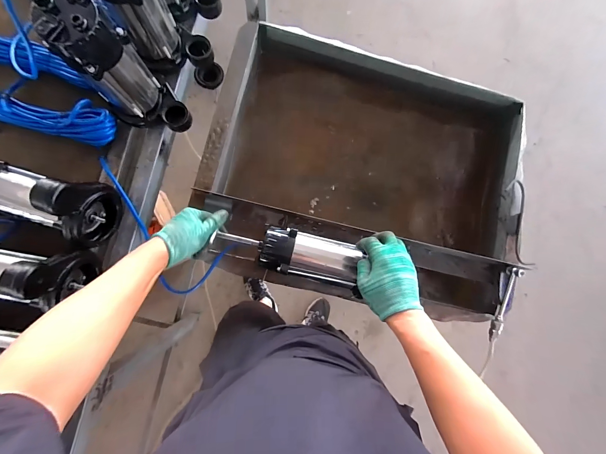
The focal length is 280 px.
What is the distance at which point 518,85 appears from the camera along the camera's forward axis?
165.2 centimetres

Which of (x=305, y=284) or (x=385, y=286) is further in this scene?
(x=305, y=284)

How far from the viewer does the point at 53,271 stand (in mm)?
450

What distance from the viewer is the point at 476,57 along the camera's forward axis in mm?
1709

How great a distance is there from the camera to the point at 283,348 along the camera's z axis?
0.437 metres

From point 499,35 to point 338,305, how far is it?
183.2cm

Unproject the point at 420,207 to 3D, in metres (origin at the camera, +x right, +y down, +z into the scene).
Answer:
(0.316, -0.053, 0.751)

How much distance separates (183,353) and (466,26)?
237.3 cm

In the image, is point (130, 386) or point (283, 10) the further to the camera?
point (283, 10)

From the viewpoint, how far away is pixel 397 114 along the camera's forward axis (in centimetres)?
76.4

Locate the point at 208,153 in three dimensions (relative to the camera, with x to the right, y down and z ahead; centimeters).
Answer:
(-21.1, -16.5, 62.3)

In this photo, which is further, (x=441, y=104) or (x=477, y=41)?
(x=477, y=41)

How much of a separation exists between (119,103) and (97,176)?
6.47 inches

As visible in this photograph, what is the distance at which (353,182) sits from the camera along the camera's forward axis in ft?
2.447

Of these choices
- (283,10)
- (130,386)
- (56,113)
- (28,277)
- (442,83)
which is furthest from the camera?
(283,10)

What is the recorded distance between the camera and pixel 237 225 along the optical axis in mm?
619

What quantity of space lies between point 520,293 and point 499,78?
130.3 centimetres

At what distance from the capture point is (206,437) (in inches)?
9.60

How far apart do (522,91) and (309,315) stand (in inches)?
70.71

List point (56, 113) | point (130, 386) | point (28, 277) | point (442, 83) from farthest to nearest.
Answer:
point (130, 386) > point (442, 83) > point (56, 113) > point (28, 277)

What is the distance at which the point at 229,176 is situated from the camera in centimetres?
73.6

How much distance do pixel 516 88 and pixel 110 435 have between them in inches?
112.05

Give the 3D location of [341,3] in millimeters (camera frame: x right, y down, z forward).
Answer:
(222, -1302, 1627)
